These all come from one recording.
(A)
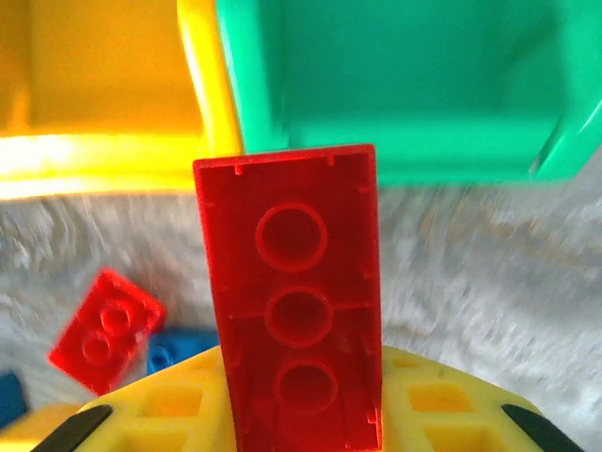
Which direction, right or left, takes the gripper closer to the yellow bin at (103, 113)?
Left.
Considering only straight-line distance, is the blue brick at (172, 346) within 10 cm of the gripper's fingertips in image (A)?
Yes.
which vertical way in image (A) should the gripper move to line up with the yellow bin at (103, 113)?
Up.
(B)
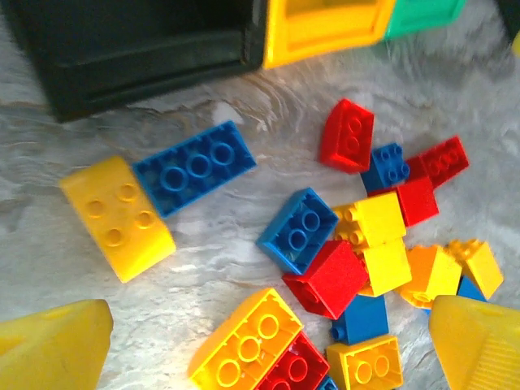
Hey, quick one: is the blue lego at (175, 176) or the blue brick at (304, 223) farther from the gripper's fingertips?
The blue brick.
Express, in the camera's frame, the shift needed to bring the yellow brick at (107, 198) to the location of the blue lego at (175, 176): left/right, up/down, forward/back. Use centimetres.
Right: 2.9 cm, then up: 1.2 cm, then forward: 1.7 cm.
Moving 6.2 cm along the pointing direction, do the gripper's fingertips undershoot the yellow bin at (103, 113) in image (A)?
Yes.
